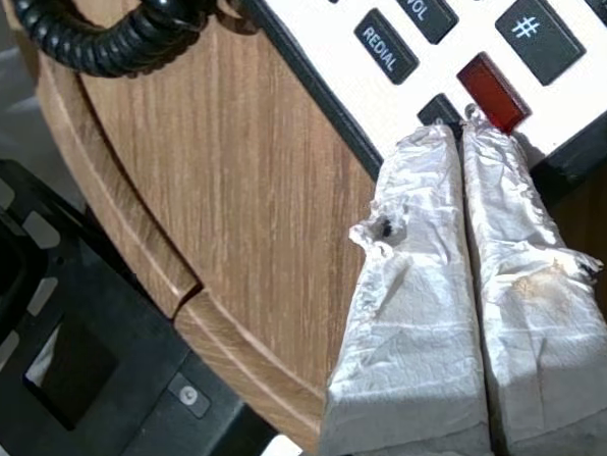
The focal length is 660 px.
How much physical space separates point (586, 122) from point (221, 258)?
13.9 cm

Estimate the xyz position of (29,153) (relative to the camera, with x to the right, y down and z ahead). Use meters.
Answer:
(-0.211, -0.059, 0.541)

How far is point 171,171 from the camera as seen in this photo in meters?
0.224

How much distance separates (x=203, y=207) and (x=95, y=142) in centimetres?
4.6

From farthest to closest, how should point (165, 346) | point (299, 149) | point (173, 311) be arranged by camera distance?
point (165, 346) > point (173, 311) > point (299, 149)

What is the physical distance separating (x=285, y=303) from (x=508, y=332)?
0.143 m

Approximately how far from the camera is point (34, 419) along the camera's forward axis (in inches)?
18.52

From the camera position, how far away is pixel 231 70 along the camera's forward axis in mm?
200

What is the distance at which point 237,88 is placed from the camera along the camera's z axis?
0.200 m

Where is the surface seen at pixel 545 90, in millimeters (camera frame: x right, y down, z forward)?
(43, -25, 111)

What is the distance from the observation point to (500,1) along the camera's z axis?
4.37 inches

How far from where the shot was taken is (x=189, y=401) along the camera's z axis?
425 mm

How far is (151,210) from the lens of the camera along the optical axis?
23.2 cm

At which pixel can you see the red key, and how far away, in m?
[492, 92], 0.118 m

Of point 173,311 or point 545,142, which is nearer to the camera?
point 545,142

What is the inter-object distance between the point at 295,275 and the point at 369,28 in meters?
0.097

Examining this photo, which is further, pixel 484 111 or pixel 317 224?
pixel 317 224

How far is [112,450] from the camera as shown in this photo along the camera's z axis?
0.446 meters
